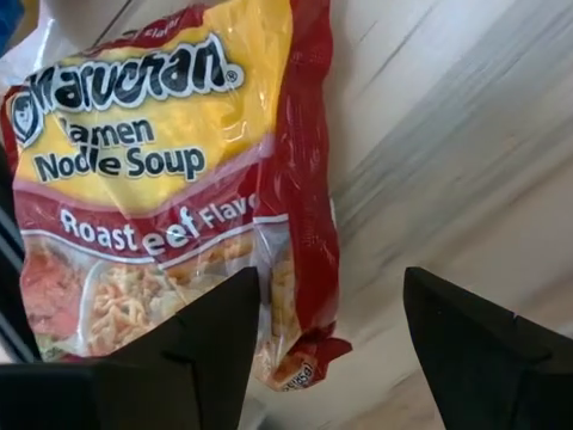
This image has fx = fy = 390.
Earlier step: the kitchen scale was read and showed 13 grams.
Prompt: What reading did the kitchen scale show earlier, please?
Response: 13 grams

Prompt: How far from the camera would you say pixel <201, 302> is (inches)?
Response: 3.2

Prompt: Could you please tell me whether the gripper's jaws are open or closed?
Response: The gripper's jaws are open, with a gap between them.

Prompt: From the camera, how far is the red-and-yellow packet seen at <167, 179> (inches)?
Response: 4.3

Prompt: Measure how far the red-and-yellow packet seen at <167, 179> and pixel <314, 68> are from each other. Answer in inches.
Response: 2.0

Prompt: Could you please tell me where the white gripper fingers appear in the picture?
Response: They're black, and at the bottom edge.

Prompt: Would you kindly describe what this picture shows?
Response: A packet of Maruchan roast beef flavor ramen noodle soup lies on a pale, wood-like surface, with two black gripper fingers in the foreground.

